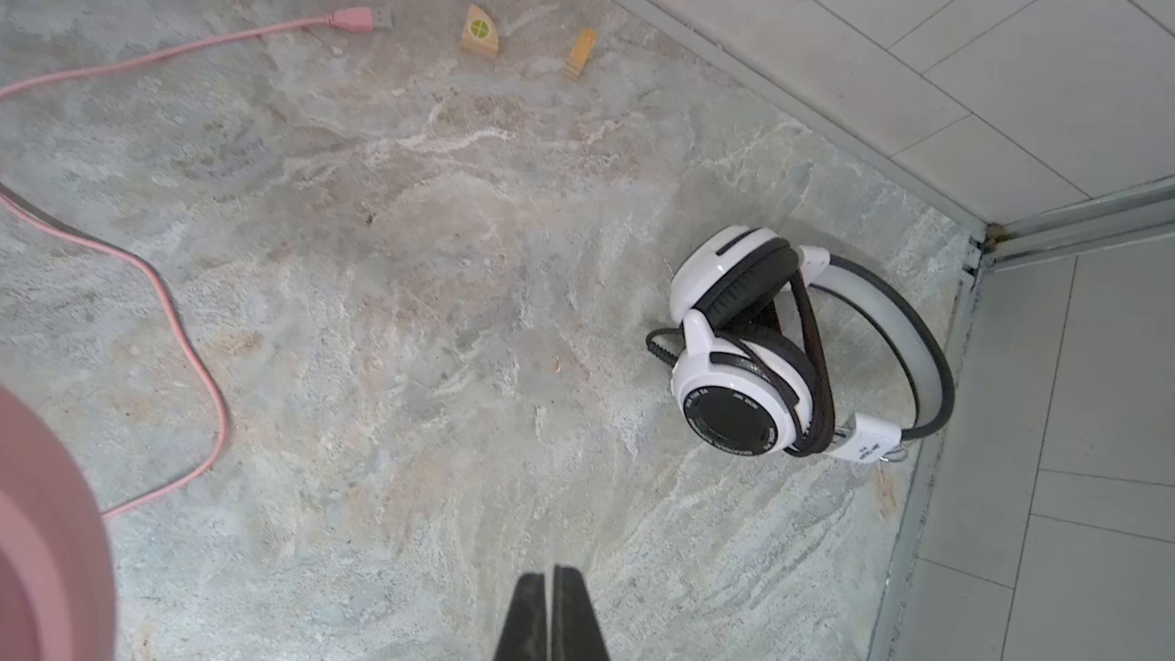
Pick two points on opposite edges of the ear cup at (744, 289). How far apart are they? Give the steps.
Real span ≈ 7.6 cm
Opposite edges: (707, 320), (794, 249)
Span in the image = sqrt((794 - 707)^2 + (320 - 249)^2) = 112 px
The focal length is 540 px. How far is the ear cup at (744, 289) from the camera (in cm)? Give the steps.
Distance = focal length * real span / span in the image = 540 * 7.6 / 112 = 36.6 cm
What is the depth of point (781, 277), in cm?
37.3
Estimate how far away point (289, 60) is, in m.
0.41
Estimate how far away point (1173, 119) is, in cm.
40.6
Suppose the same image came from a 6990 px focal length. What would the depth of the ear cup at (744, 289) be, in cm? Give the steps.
Distance = focal length * real span / span in the image = 6990 * 7.6 / 112 = 474.3 cm
